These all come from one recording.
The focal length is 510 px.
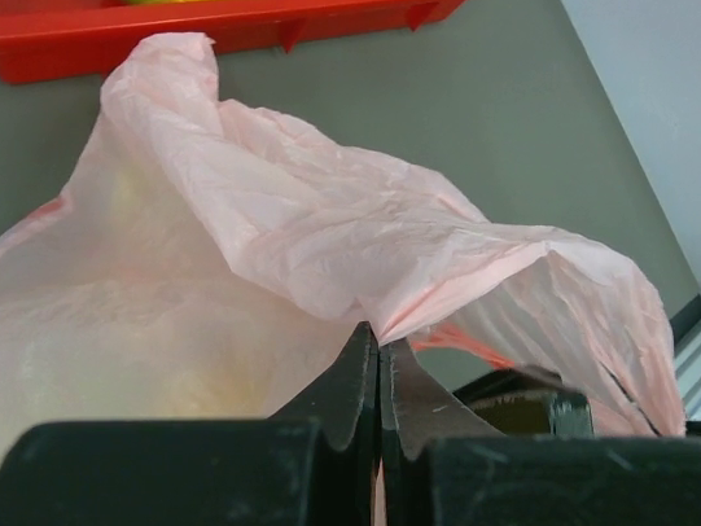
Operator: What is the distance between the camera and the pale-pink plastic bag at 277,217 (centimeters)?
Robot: About 19.7 centimetres from the camera.
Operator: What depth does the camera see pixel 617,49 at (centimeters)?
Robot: The depth is 64.5 centimetres.
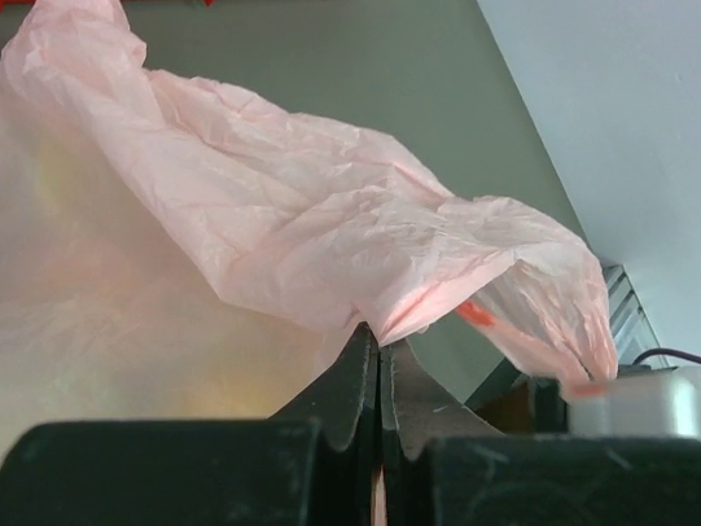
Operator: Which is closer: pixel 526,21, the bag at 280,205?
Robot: Closer: the bag at 280,205
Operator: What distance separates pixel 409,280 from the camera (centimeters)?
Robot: That's 13.9 centimetres.
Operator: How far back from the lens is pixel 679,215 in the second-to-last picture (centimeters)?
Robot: Roughly 65.4 centimetres from the viewpoint.
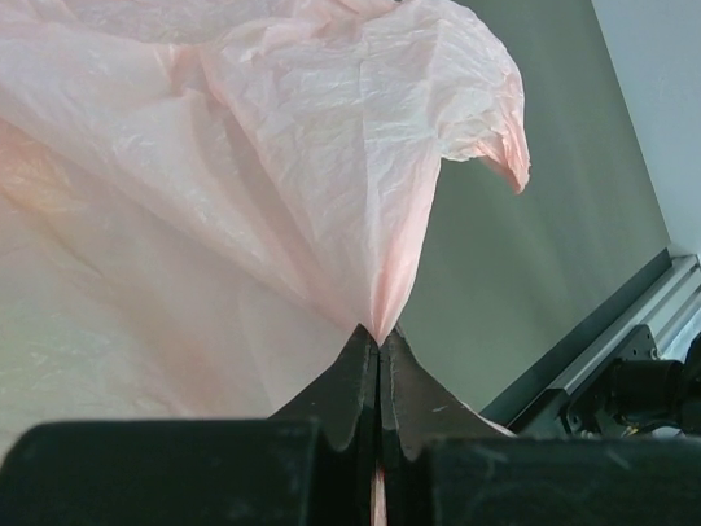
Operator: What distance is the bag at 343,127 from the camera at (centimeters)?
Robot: 17.1 centimetres or so.
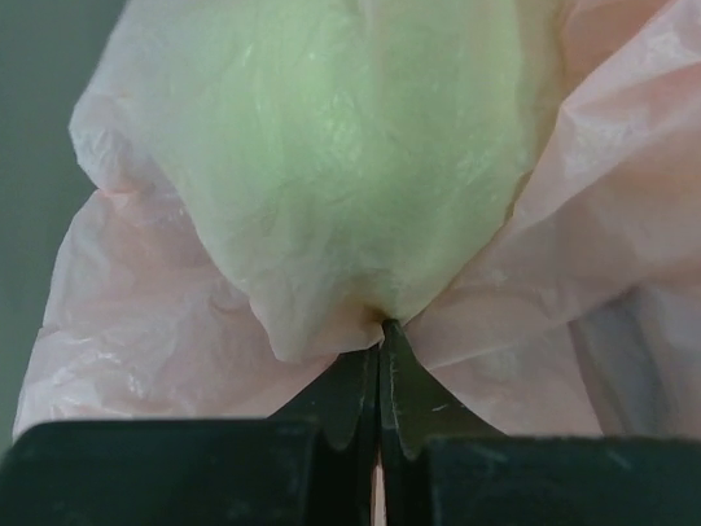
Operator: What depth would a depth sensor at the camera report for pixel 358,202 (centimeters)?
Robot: About 9.1 centimetres.
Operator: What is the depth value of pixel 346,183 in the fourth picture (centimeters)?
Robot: It's roughly 8.9 centimetres from the lens.
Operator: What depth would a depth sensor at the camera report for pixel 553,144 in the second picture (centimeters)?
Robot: 72.6 centimetres or so.
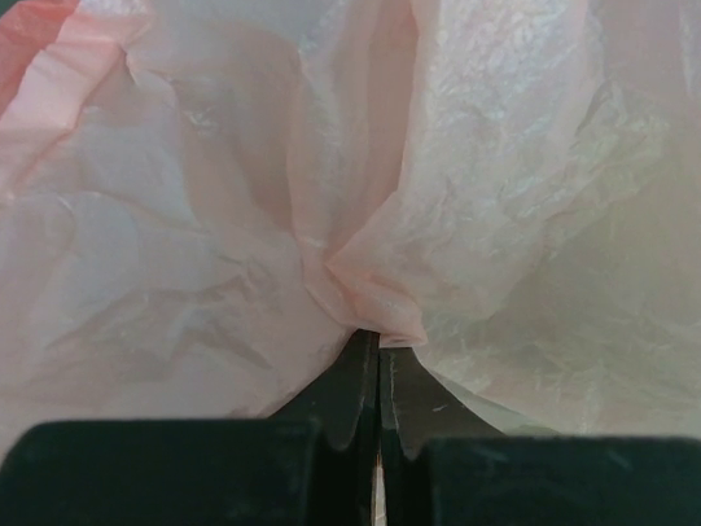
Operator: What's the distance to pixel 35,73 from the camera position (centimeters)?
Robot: Approximately 16.5 centimetres.
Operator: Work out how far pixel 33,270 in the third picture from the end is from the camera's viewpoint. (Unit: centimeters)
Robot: Approximately 24.6 centimetres.
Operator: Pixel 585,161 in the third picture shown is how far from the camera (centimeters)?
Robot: Its depth is about 56.7 centimetres.
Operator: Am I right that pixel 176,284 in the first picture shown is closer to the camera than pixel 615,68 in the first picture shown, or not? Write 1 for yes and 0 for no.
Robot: 1
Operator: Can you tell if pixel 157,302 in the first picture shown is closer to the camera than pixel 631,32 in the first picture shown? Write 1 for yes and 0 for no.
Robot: 1
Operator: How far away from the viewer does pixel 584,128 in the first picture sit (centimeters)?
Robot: That's 59.7 centimetres.
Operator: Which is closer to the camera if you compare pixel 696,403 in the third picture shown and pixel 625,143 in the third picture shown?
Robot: The nearer one is pixel 696,403 in the third picture shown.
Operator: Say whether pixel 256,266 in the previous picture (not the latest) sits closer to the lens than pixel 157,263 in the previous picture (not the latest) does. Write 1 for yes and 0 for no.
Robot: 1
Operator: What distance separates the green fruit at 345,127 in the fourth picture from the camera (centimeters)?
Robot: About 8.6 centimetres from the camera.
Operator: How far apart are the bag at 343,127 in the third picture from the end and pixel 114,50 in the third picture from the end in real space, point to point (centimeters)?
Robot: Just about 11.1 centimetres.
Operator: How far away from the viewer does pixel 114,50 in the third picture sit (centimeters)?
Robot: Close to 21.2 centimetres.
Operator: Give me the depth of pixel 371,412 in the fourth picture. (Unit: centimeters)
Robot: Maybe 8.7 centimetres.
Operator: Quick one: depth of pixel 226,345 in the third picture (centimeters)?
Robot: Approximately 28.1 centimetres.
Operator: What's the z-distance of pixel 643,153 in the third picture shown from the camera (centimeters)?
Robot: Around 66.9 centimetres.
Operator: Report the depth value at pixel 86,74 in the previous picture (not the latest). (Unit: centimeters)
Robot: Around 13.2 centimetres.
